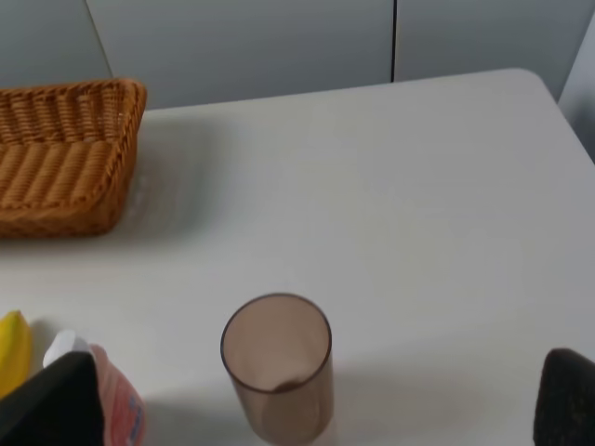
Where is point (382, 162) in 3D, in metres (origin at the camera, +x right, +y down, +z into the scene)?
(0.083, -0.062, 0.567)

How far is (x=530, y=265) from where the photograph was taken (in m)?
0.475

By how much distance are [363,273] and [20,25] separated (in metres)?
0.508

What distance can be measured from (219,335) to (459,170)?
279 millimetres

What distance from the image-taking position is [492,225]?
0.506 metres

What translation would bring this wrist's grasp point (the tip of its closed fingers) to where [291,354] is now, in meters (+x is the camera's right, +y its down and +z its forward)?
(-0.008, 0.063, 0.286)

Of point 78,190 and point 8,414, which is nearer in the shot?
point 8,414

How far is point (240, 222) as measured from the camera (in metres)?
0.528

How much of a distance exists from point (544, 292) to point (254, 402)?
0.262 meters

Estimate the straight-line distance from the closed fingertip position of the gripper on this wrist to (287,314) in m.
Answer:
0.247

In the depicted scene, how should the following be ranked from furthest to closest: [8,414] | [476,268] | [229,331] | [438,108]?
[438,108], [476,268], [229,331], [8,414]

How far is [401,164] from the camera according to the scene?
56.3cm

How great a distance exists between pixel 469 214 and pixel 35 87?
0.443 metres

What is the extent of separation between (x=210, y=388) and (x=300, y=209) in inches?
7.38

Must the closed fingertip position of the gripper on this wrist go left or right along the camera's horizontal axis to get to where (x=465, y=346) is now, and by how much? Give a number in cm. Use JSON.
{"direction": "right", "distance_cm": 12.3}

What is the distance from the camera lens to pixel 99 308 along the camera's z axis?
47.8 centimetres

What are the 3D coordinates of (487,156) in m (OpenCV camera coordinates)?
(0.185, -0.067, 0.562)

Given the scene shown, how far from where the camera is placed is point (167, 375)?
435mm

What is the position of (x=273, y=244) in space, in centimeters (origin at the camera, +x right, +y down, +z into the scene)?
(-2.3, 1.8, 50.8)

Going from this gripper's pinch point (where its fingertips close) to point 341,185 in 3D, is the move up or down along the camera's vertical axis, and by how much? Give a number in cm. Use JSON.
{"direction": "up", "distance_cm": 6.8}

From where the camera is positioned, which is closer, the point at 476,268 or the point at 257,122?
the point at 476,268

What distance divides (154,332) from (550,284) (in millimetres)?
322

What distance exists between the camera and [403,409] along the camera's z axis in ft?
1.323

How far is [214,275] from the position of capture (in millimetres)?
491

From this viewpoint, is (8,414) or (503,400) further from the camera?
(503,400)

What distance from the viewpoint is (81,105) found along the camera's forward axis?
582 millimetres

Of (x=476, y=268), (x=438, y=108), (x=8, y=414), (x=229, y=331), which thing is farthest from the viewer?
(x=438, y=108)
